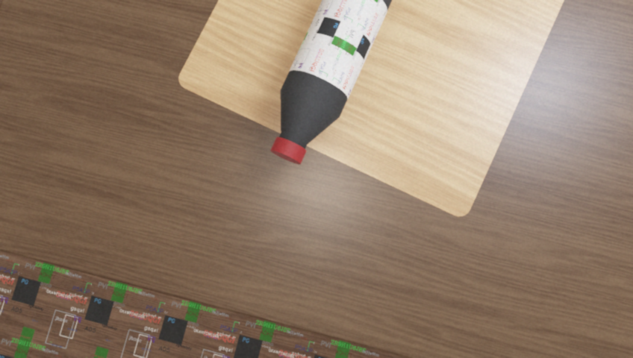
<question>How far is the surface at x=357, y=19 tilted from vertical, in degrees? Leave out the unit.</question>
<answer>69</answer>
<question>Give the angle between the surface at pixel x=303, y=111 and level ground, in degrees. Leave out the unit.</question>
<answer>25</answer>
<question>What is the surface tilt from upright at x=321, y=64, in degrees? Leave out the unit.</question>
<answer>87</answer>
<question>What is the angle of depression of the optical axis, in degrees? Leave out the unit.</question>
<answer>82</answer>
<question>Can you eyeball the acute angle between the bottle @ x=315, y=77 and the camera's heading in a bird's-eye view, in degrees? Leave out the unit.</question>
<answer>27</answer>
